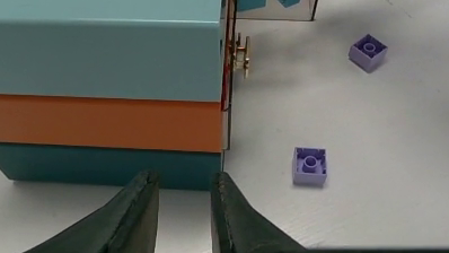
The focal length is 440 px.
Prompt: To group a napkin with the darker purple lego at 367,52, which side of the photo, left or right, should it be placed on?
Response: right

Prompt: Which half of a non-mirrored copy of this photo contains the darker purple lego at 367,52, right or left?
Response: right

